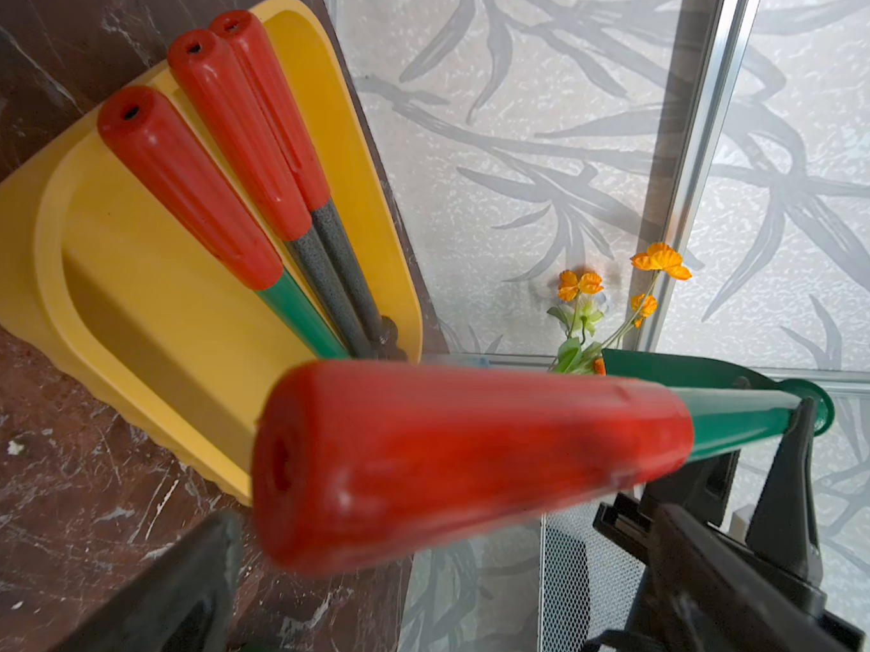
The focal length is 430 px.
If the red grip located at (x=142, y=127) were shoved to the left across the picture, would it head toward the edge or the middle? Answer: the edge
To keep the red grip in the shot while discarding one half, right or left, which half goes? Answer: right
